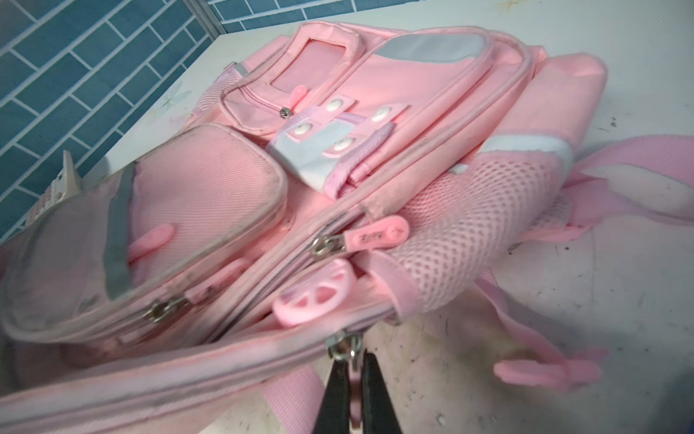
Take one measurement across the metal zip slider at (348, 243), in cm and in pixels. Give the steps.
Real size ≈ 4.1 cm
Endpoints: (311, 254), (409, 226)
Size in the image = √((409 - 311)² + (254 - 226)²) = 102 px
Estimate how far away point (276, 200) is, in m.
0.130
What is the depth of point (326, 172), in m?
0.128
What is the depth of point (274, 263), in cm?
10.6
